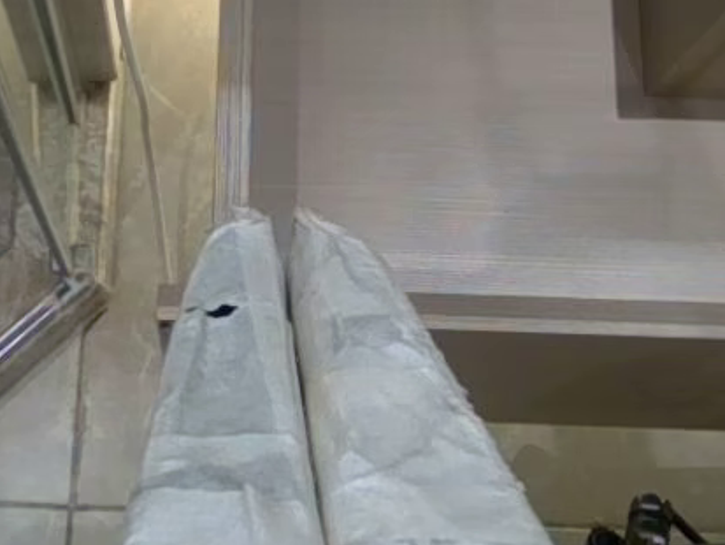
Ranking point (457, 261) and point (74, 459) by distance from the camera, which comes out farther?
point (74, 459)
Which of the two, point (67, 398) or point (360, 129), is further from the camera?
point (67, 398)
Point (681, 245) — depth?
about 734 mm
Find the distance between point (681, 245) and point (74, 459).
about 475 mm
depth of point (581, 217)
about 729 mm
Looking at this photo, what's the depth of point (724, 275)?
about 733 mm
